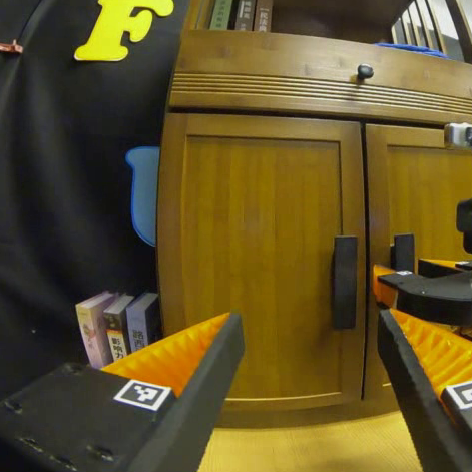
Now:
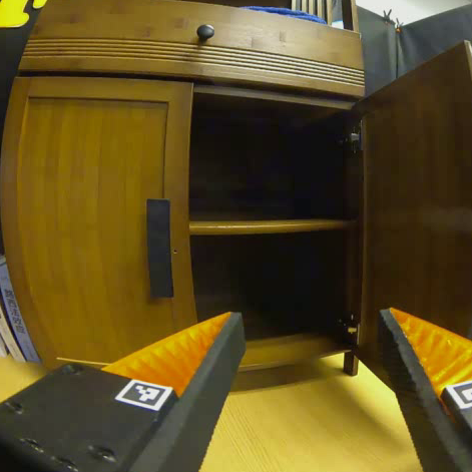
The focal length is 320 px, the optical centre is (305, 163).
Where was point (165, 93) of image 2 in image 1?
[335, 133]
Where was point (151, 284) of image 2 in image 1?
[333, 320]
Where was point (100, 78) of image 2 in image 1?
[267, 117]
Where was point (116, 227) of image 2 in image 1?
[295, 266]
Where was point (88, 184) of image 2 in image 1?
[265, 225]
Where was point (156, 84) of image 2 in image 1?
[324, 124]
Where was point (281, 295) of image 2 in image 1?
hidden
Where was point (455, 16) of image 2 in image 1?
out of view
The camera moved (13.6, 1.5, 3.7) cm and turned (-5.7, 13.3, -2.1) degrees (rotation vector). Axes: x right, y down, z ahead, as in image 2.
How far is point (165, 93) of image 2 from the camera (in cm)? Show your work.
Match in image 1: (335, 133)
Lens distortion: too large to triangulate
Depth ≈ 40.3 cm
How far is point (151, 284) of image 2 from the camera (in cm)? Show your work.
Match in image 1: (333, 320)
Lens distortion: too large to triangulate
Depth ≈ 35.6 cm
